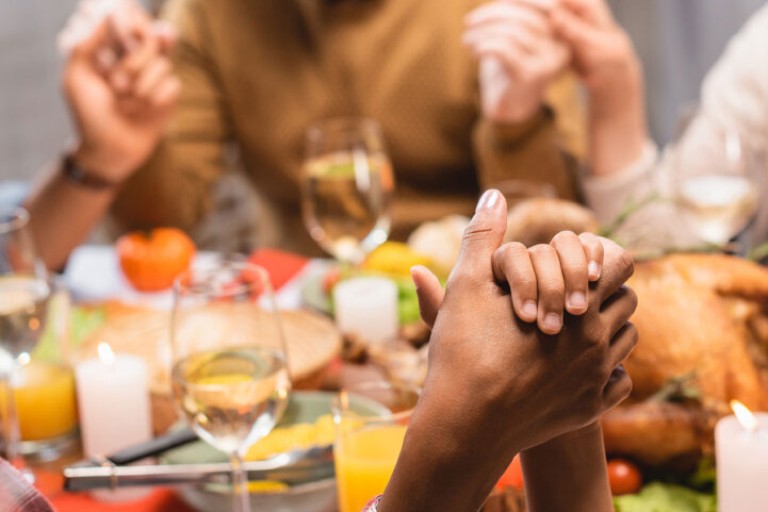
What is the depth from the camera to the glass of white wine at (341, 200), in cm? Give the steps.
Opposite edges: (348, 117), (348, 263)
Real size parallel to the image plane: about 19.8 cm
Size in the image = 263 - 117 = 146 px
Focal length: about 1060 px
Distance from the camera = focal length * real size / size in the image = 1060 * 19.8 / 146 = 143.8 cm
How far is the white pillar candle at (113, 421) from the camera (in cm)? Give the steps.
Opposite edges: (106, 342), (122, 502)
Real size parallel to the image plane: about 16.7 cm
Size in the image = sqrt((122 - 106)^2 + (502 - 342)^2) = 161 px
Distance from the camera = focal length * real size / size in the image = 1060 * 16.7 / 161 = 110.0 cm
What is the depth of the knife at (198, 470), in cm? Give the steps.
Opposite edges: (63, 481), (333, 458)
Real size parallel to the image plane: about 24.5 cm
Size in the image = sqrt((333 - 63)^2 + (481 - 458)^2) = 271 px
Distance from the camera = focal length * real size / size in the image = 1060 * 24.5 / 271 = 95.8 cm
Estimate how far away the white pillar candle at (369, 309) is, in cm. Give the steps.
Opposite edges: (365, 275), (365, 343)
Real size parallel to the image plane: about 8.4 cm
Size in the image = 343 - 275 = 68 px
Distance from the camera = focal length * real size / size in the image = 1060 * 8.4 / 68 = 130.9 cm
